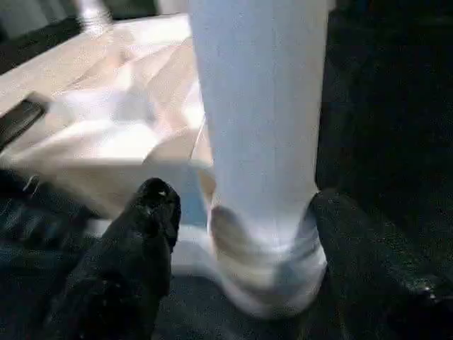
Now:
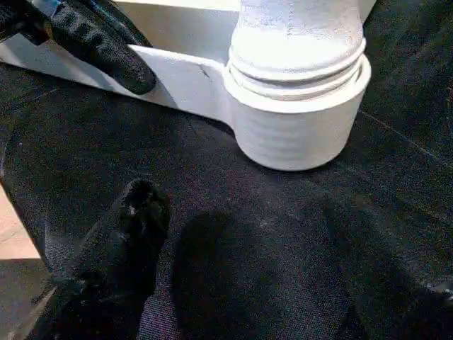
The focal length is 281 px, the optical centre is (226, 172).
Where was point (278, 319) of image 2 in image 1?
out of view
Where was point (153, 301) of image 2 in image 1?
out of view
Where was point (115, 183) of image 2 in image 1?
out of view
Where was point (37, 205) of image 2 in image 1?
out of view
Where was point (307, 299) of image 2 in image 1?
out of view
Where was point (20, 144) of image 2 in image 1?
out of view
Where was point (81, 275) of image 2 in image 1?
on the gripper
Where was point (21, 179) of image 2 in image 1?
out of view
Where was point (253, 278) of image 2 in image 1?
out of view
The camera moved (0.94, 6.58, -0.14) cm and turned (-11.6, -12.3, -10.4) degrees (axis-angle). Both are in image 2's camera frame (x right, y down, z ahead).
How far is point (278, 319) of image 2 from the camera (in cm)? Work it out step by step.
Match in image 1: out of view, so can't triangulate
Depth by eye ≈ 10.4 cm
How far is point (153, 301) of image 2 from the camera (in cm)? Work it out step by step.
Match in image 1: out of view, so can't triangulate
Depth by eye ≈ 11.3 cm
